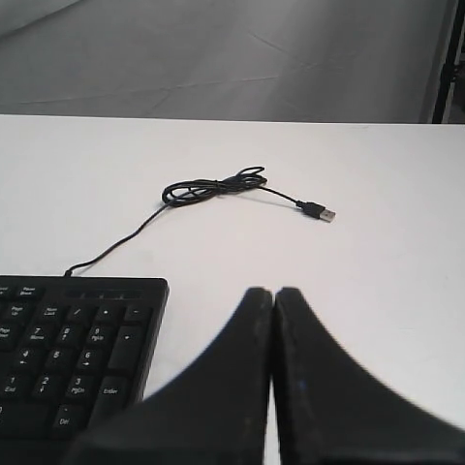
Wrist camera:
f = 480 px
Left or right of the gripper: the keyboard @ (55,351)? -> I'm going with left.
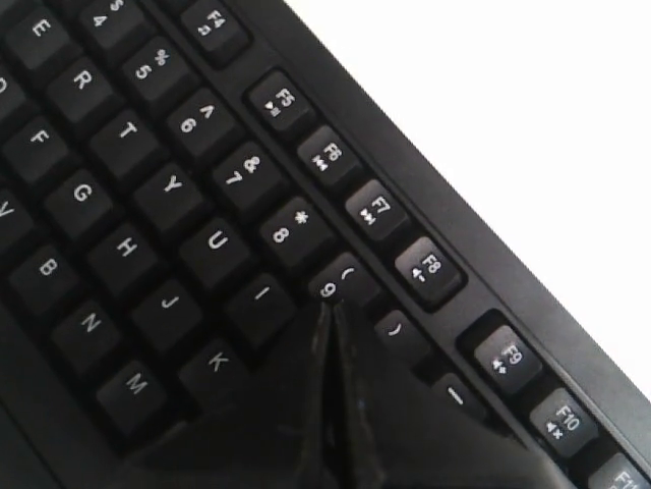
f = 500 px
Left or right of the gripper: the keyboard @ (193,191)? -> I'm going with left.
